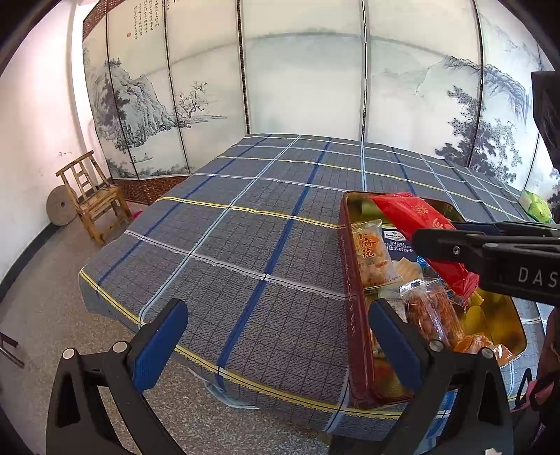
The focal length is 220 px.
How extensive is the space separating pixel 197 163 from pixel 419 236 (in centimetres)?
125.4

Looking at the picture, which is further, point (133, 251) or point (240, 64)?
point (240, 64)

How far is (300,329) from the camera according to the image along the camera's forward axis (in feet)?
0.575

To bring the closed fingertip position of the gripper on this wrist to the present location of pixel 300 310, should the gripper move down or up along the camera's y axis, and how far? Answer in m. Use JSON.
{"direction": "down", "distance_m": 0.032}

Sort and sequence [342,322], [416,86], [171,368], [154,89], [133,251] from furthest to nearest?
[154,89]
[171,368]
[416,86]
[133,251]
[342,322]

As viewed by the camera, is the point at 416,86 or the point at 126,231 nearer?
the point at 126,231

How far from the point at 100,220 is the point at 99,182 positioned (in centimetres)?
34.3

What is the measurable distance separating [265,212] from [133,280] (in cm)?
20.6

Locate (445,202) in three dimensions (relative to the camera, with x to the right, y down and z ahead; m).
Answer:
(0.239, -0.051, 0.238)

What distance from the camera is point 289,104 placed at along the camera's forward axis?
0.749 meters

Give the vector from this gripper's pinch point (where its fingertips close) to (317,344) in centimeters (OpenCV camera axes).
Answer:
(3.3, 5.5, 3.4)

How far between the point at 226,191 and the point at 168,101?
1.024m

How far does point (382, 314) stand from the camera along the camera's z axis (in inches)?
3.55

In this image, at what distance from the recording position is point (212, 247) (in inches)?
10.27

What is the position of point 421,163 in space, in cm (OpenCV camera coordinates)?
(41.2, -21.5, 49.6)

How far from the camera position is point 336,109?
0.705 meters

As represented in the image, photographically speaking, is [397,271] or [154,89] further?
[154,89]

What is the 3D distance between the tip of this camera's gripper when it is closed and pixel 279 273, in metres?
0.094

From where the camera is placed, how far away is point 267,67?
0.661 m

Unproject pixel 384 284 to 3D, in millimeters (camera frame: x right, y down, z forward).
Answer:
(97, 42, 178)

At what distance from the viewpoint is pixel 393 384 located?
12.5 centimetres

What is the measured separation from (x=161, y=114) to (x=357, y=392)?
4.646 ft

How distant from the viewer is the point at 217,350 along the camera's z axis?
0.528ft

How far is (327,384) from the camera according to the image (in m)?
0.136

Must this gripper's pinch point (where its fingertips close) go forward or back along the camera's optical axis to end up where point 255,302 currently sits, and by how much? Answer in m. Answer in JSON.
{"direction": "forward", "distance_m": 0.068}

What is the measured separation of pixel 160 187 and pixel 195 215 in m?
1.285

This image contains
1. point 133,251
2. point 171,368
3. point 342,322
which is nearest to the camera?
point 342,322
